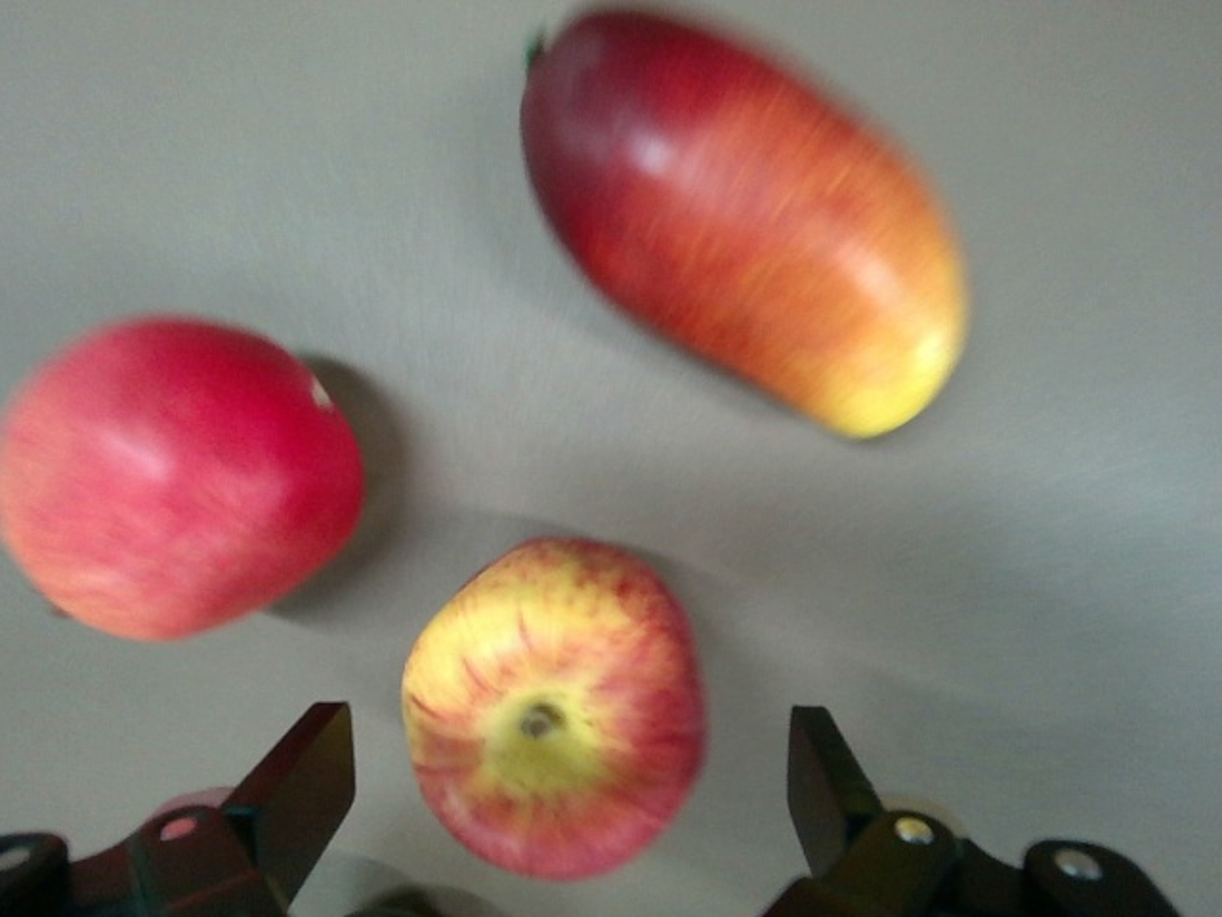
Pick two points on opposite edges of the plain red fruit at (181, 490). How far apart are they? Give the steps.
Real size ~ 7.1 cm
Endpoints: (74, 347), (268, 605)
Apparent size = sqrt((268 - 74)**2 + (605 - 347)**2) = 323 px
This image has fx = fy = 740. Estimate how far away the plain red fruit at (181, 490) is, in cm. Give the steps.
Distance from the camera = focal length * real size / apparent size = 740 * 7.1 / 323 = 16.3 cm
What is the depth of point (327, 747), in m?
0.139
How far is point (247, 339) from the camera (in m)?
0.176
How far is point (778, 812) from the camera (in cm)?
21.4
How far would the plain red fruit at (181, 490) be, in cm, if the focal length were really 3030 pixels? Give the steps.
Distance from the camera = focal length * real size / apparent size = 3030 * 7.1 / 323 = 66.6 cm
